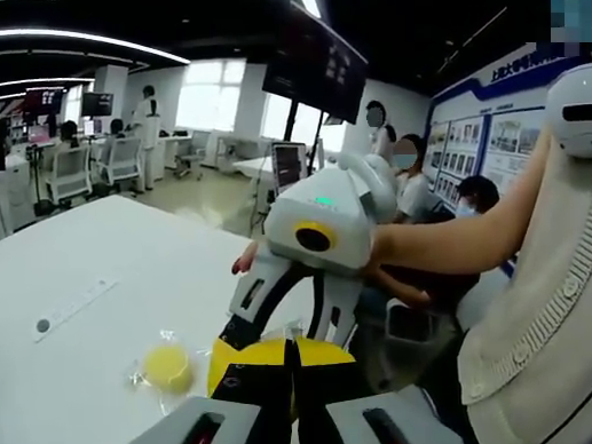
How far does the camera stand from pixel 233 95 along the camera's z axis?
472.8 cm

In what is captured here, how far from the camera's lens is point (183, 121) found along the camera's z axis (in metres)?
5.016

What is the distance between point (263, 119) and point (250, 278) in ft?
16.910

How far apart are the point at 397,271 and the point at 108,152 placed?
10.321 feet

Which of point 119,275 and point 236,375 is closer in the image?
point 236,375

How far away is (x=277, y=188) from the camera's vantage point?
3.002ft

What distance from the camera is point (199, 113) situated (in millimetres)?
4922

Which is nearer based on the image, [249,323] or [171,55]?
[249,323]

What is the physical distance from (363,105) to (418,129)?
1171mm

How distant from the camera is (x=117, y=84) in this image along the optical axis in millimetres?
4249

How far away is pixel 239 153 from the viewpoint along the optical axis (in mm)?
4852

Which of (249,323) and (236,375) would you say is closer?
(236,375)

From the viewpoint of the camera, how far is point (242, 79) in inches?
180.76

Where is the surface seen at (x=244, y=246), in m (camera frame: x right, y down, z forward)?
(-0.174, 0.083, 0.806)

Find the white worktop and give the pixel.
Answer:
(57, 340)

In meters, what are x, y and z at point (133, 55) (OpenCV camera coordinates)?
(-3.794, -3.960, 3.729)

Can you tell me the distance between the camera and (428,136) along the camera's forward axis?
3.698 metres

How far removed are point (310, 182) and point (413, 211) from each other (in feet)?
5.077
